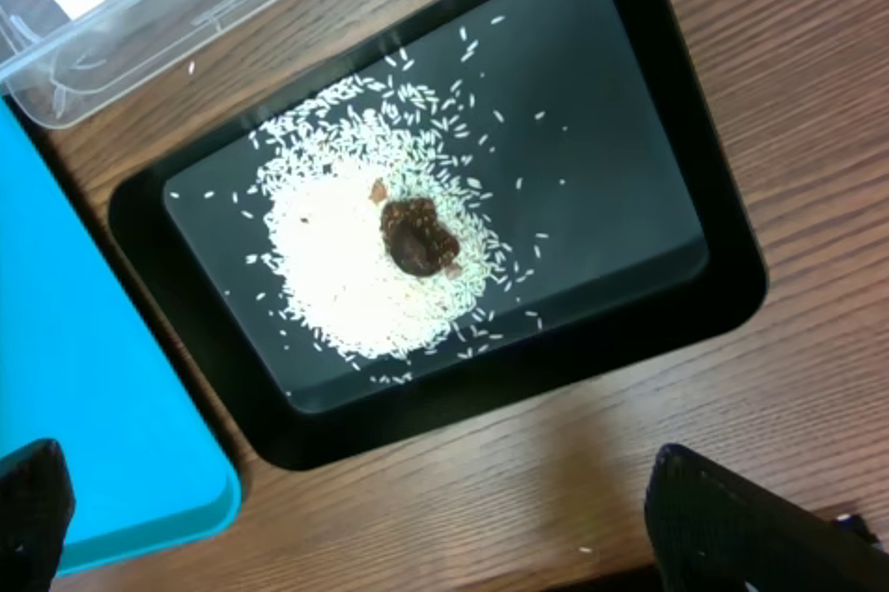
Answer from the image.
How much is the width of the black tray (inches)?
7.8 inches
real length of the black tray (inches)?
11.2 inches
